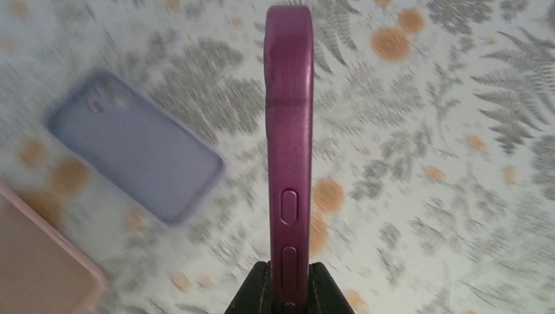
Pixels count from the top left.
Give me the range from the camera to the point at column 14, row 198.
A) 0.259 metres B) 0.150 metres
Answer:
A
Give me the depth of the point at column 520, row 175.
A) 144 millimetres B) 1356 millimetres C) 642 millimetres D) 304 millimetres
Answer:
D
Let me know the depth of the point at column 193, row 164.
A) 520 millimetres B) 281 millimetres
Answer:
B
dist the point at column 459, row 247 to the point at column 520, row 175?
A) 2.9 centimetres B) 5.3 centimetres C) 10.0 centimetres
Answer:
C
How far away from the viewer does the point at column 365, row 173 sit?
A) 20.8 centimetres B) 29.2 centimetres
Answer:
B
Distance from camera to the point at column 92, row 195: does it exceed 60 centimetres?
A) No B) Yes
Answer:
A
